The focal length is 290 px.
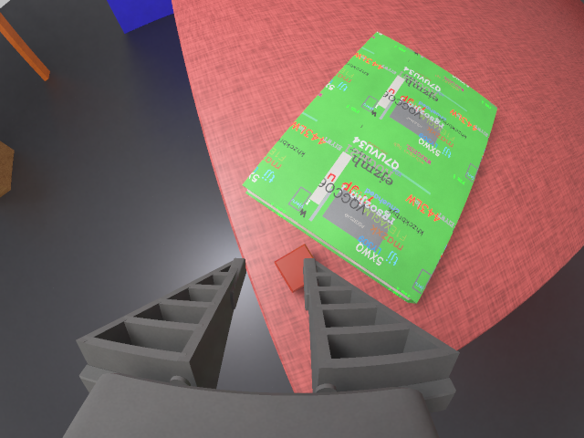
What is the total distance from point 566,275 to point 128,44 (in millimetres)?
2510

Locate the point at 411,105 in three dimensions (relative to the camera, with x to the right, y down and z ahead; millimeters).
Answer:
(116, -111, 251)

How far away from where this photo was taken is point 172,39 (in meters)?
1.194

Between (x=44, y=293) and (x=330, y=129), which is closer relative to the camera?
(x=330, y=129)

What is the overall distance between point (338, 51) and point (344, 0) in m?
0.123

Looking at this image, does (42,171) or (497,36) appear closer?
(497,36)

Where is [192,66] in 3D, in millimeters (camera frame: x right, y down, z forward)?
(-115, -176, 286)

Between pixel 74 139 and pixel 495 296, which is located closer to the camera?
pixel 495 296

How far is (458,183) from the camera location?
230mm

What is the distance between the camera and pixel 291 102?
10.67 inches

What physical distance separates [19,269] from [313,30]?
1.462 metres

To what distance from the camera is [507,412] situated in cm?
74.9

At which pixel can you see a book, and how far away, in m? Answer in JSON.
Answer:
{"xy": [380, 164], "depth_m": 0.233}

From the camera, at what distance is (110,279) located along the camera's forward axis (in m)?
0.888

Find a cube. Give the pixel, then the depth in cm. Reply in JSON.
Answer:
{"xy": [293, 266], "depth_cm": 20.4}

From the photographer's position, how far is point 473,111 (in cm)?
25.3

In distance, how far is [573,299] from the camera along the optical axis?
33.91 inches

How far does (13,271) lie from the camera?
877 millimetres

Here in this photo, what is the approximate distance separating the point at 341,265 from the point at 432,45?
31.5 cm
